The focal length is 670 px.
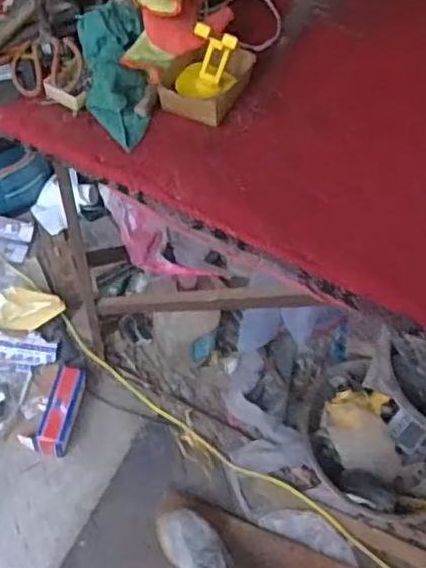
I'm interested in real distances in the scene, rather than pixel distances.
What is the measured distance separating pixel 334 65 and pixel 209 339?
0.77m

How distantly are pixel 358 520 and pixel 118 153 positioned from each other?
40.82 inches

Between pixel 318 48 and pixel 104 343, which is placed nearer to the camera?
pixel 318 48

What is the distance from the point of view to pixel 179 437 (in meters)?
1.62

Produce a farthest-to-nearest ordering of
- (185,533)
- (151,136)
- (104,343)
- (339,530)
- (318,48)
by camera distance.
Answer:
(104,343) → (339,530) → (185,533) → (318,48) → (151,136)

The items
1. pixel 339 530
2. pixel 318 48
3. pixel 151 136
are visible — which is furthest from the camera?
pixel 339 530

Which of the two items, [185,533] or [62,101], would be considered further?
[185,533]

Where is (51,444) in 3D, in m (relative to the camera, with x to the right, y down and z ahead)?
(-0.380, 0.377, 1.570)

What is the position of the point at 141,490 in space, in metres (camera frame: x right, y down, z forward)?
(-0.165, 0.478, 1.551)

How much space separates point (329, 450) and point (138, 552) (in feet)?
1.58

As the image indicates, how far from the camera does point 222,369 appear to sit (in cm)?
169.5

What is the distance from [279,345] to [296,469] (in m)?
0.30

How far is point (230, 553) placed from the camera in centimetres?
150.2

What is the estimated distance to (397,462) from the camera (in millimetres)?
1563

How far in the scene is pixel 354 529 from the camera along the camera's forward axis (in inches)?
60.53

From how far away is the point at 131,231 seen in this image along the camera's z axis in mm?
1521

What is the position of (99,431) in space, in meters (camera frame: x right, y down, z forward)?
(-0.277, 0.360, 1.631)

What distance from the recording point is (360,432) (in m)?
1.48

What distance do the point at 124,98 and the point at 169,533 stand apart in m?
0.88

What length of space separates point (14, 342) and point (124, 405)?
32.2cm

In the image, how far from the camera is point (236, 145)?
3.331 ft

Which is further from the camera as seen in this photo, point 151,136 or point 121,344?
point 121,344

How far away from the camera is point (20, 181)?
72.55 inches
